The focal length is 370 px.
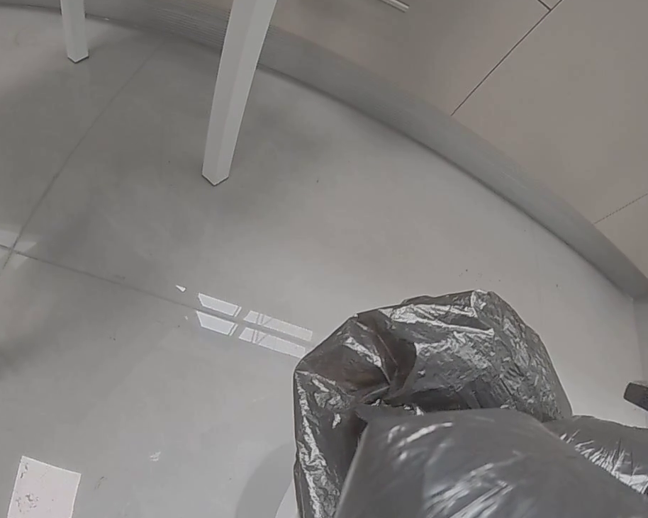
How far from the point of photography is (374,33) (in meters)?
0.50

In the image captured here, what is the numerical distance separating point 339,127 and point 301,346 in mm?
392

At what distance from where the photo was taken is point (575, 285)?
0.74 meters

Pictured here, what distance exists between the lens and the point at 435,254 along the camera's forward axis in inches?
22.88

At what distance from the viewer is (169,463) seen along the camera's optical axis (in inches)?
11.99

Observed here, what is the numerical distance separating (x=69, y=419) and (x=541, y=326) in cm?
75.6

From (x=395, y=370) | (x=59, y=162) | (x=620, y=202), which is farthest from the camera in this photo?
(x=620, y=202)

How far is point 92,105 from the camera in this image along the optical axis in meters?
0.47

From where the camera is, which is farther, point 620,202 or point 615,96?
point 620,202

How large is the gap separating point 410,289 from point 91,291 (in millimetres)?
410

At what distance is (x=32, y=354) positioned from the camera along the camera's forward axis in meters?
0.30

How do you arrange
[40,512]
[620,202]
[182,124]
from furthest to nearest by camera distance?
[620,202]
[182,124]
[40,512]

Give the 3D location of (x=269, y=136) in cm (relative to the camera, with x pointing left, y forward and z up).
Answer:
(8.0, 56.1, 18.7)

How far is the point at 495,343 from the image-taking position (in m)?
0.12

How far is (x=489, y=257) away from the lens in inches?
25.11

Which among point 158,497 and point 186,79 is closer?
point 158,497

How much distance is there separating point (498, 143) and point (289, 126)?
0.34 meters

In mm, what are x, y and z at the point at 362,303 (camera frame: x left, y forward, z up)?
(-51, 482, -58)

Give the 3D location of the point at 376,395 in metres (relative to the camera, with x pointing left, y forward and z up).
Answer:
(-0.017, 0.111, -0.043)

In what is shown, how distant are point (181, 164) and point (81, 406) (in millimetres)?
324

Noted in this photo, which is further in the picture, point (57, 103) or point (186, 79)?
point (186, 79)

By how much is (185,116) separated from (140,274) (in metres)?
0.26

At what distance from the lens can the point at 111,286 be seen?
0.37 m
